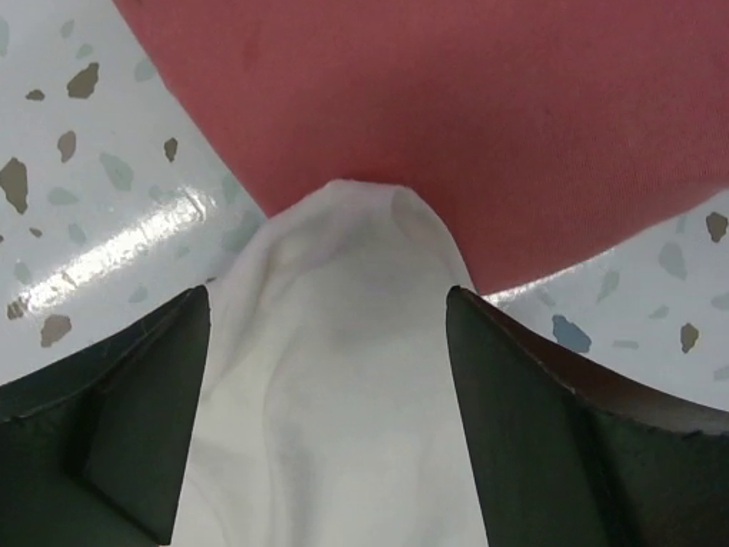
Q: What's the approach distance from the fingertips to the red shirt seen at column 465, row 27? Answer in a sentence.
A: The red shirt seen at column 465, row 27 is 54 mm ahead.
Q: Estimate the left/right move needed to align the gripper with the red shirt seen at column 465, row 27. Tell me briefly.
A: Close to 36 mm to the right.
